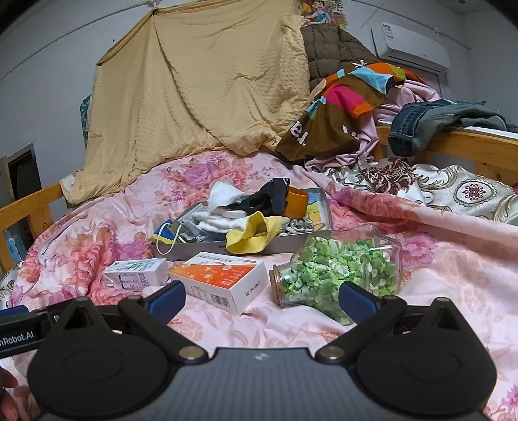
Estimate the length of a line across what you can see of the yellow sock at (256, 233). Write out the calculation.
Actual span ≈ 5.2 cm
Endpoints: (246, 220), (266, 246)
Apparent span = sqrt((266 - 246)^2 + (246 - 220)^2) = 33 px
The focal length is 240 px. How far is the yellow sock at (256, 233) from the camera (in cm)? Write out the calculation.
Distance from the camera = focal length * actual span / apparent span = 240 * 5.2 / 33 = 37.8 cm
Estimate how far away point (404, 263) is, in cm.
28.4
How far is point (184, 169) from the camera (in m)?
0.85
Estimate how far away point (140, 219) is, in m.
0.62
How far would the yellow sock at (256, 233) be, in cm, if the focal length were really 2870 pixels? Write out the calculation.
Distance from the camera = focal length * actual span / apparent span = 2870 * 5.2 / 33 = 452.2 cm
